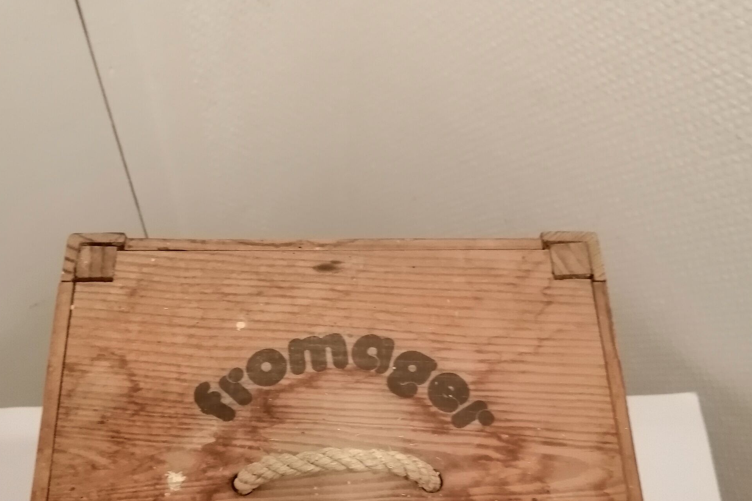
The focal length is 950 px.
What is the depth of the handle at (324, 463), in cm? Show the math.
Endpoints: (234, 476), (440, 472)
True span ≈ 9.1 cm
Span in pixels = √((440 − 234)² + (476 − 472)²) = 206 px
Distance from the camera = focal length × true span ÷ span in pixels = 950 × 9.1 ÷ 206 = 42.0 cm
